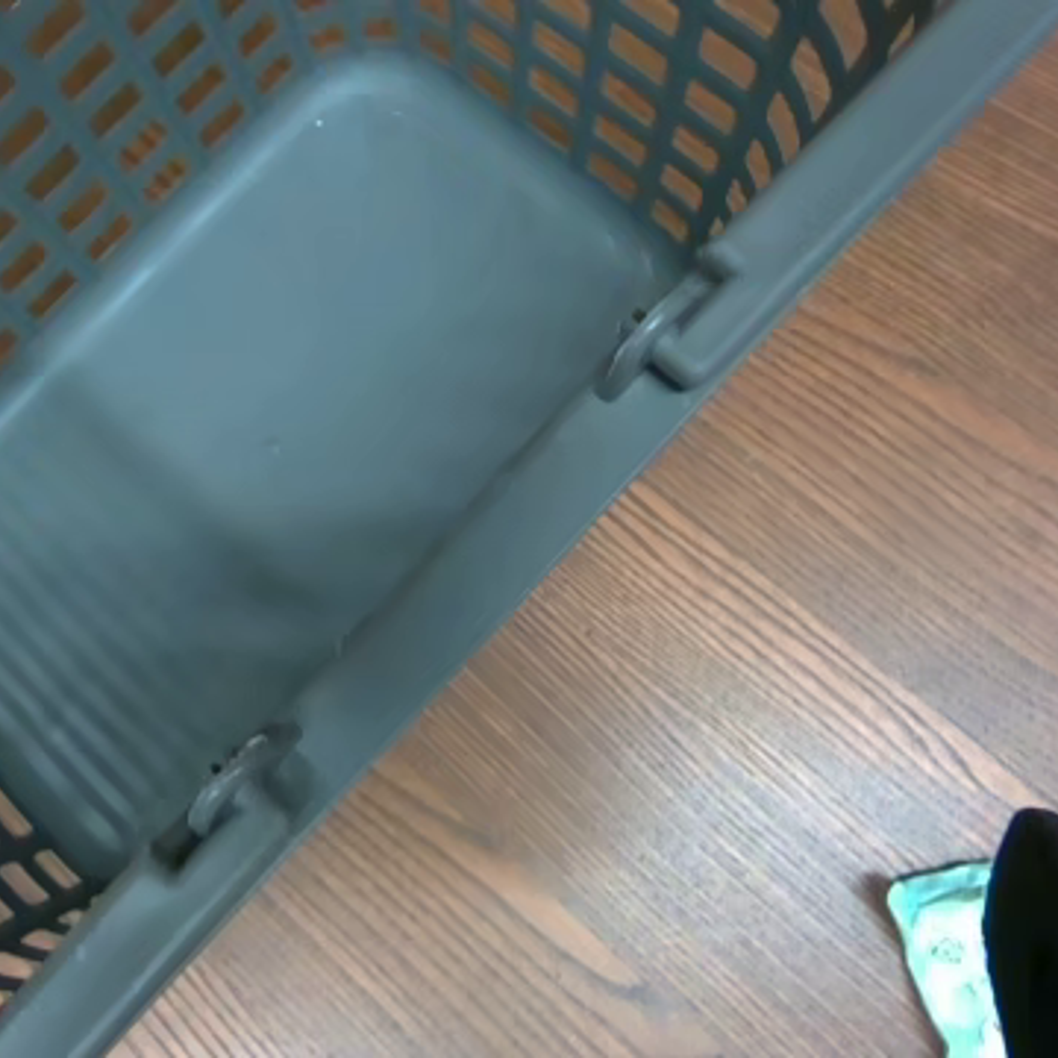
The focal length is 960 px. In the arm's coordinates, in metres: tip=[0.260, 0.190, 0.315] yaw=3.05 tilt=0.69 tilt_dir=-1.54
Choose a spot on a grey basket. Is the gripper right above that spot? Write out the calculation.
Grey basket: pixel (333, 260)
Spot straight below the gripper: (502, 784)
Gap right in the image ≈ -0.075 m
Gap up in the image ≈ 0.237 m
Image right, in the arm's axes = (cos(yaw), sin(yaw)) = (cos(3.05), sin(3.05)) = (-0.996, 0.091)
Image up, in the arm's axes = (-sin(yaw), cos(yaw)) = (-0.091, -0.996)
Move = gap right * image right + gap up * image up = -0.075 * (-0.996, 0.091) + 0.237 * (-0.091, -0.996) = (0.053, -0.243) m
Goal = tip + move = (0.260, 0.190) + (0.053, -0.243) = (0.313, -0.053) m
Distance to move = sqrt(0.053^2 + (-0.243)^2) = 0.249 m
Lined up (within 0.02 m)? 0.249 >= 0.02, so no
